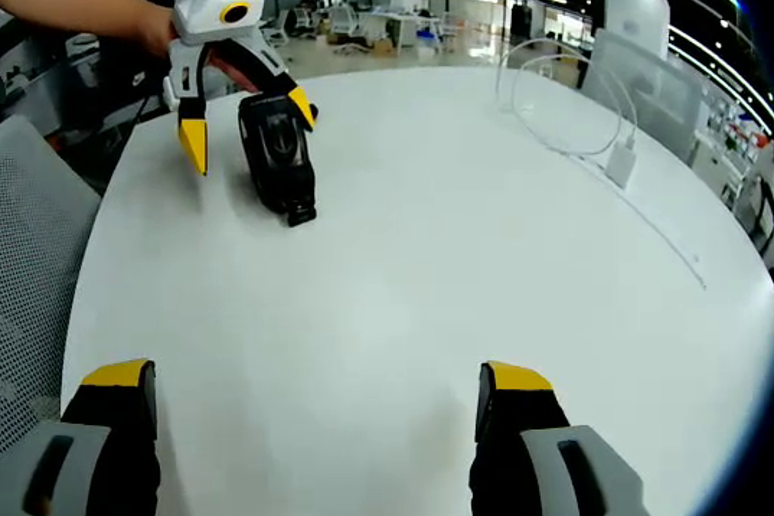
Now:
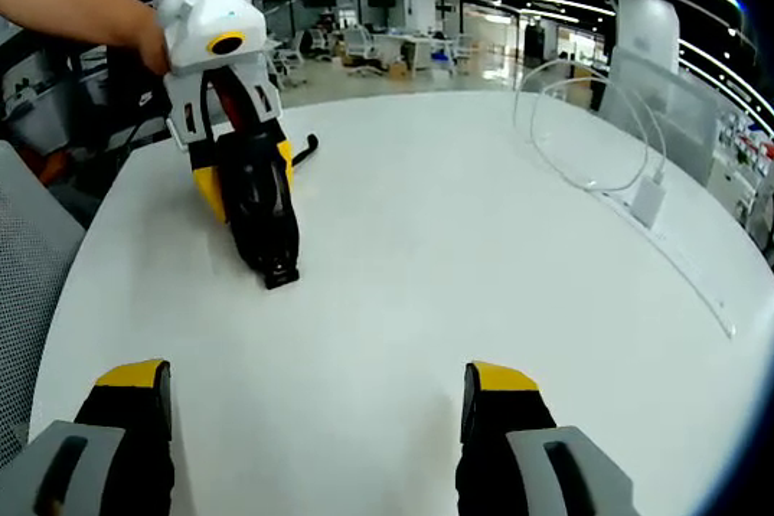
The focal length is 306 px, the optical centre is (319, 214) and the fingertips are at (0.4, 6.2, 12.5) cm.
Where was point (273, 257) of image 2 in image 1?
[293, 200]
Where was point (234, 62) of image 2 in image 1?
[235, 34]
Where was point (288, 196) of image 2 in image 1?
[306, 149]
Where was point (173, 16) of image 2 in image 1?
out of view
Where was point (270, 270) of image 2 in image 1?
[293, 209]
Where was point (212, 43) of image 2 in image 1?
[224, 11]
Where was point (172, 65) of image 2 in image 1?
[185, 32]
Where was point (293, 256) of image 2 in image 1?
[312, 200]
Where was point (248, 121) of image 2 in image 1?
[259, 83]
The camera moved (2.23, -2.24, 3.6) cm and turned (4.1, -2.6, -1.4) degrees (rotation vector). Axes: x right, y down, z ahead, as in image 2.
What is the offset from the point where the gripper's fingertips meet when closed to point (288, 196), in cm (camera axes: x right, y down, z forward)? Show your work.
Same point in image 1: (306, 149)
Lens distortion: small
Without the rotation = (306, 149) rotated by (-4.1, 2.6, 1.4) degrees = (321, 171)
Shift in x = 321 - 288 = 33 px
Pixels from centre = 321 - 319 = 2 px
Depth = (focal length * move right - pixels from centre * move ahead) / shift = (306 * 2.23 - 2 * 3.6) / 33 = (682.38 - 7.2) / 33 = 675.18 / 33 = 20.5 cm
Right of the camera = (x - centre x) * depth / focal length = (288 - 319) * 20.5 / 306 = -2.1 cm
Down from the camera = (y - centre y) * depth / focal length = (196 - 214) * 20.5 / 306 = -1.2 cm
From the fingertips = (right, down, depth) - fingertips = (-2.1, -1.2, 20.5) - (0.4, 6.2, 12.5) = (-2.5, -7.4, 8.0) cm
Is that point where the fingertips would close? no
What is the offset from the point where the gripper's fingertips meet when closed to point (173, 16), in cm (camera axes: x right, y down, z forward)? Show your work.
Same point in image 1: out of view, so can't triangulate
Estimated depth ≈ 16.6 cm
Right of the camera ≈ -10.4 cm
Down from the camera ≈ -14.1 cm
From the fingertips = (right, down, depth) - fingertips = (-10.4, -14.1, 16.6) - (0.4, 6.2, 12.5) = (-10.8, -20.3, 4.1) cm
Is that point where the fingertips would close? no
